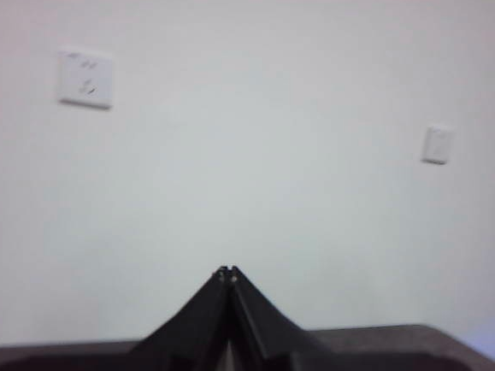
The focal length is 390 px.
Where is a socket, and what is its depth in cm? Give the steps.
Location: (85, 79)
Endpoints: (83, 106), (87, 49)
Size in the image = sqrt((87 - 83)^2 + (106 - 49)^2) = 57 px
Real size ≈ 10.0 cm
Depth = focal length * real size / size in the image = 390 * 10.0 / 57 = 68.4 cm
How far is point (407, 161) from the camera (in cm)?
100.7
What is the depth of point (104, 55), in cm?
71.6
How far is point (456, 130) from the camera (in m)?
1.047
